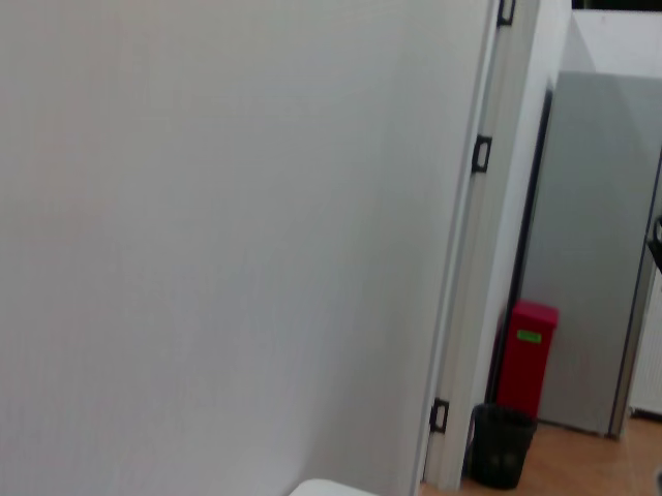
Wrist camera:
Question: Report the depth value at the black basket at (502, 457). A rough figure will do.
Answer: 208 cm

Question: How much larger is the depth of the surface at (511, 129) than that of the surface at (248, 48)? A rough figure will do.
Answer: 133 cm

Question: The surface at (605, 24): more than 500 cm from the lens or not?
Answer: No

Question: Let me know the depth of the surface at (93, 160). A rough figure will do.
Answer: 34 cm

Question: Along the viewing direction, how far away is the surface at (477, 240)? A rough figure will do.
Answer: 182 cm

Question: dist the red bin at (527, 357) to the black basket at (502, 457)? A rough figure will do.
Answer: 56 cm

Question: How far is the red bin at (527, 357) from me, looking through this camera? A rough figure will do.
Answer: 253 cm

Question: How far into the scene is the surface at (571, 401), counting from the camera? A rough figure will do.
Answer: 267 cm

